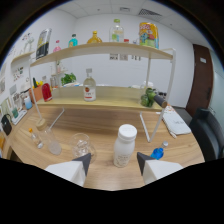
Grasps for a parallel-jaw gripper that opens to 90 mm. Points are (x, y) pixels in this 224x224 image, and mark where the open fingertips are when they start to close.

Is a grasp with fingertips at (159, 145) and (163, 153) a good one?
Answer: No

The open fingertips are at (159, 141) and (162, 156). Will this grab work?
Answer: No

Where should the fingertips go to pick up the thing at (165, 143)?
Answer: [[155, 154], [168, 147]]

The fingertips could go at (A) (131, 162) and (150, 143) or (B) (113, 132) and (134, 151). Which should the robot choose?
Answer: B

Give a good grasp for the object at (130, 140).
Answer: [[112, 138], [138, 144]]

